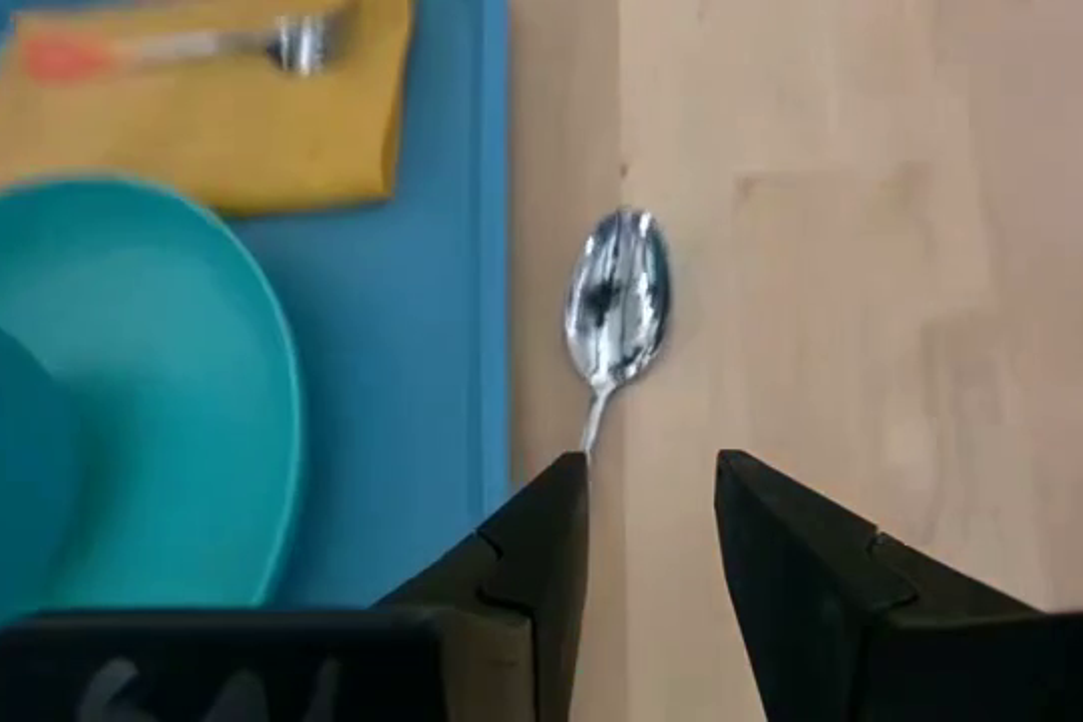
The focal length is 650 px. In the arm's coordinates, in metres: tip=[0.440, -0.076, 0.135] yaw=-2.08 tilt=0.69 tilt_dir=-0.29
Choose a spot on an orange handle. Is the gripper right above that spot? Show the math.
Orange handle: pixel (71, 57)
Going straight down, the gripper lands at: (679, 529)
Offset right in the picture ~ -0.305 m
Offset up in the picture ~ 0.239 m
Picture right, in the arm's axes = (cos(yaw), sin(yaw)) = (cos(-2.08), sin(-2.08)) = (-0.487, -0.873)
Picture up, in the arm's axes = (-sin(yaw), cos(yaw)) = (0.873, -0.487)
Move = offset right * picture right + offset up * picture up = -0.305 * (-0.487, -0.873) + 0.239 * (0.873, -0.487) = (0.357, 0.150) m
Target = tip + move = (0.440, -0.076) + (0.357, 0.150) = (0.797, 0.074) m
Distance to move = sqrt(0.357**2 + 0.150**2) = 0.387 m
Lined up (within 0.02 m)? 0.387 >= 0.02, so no
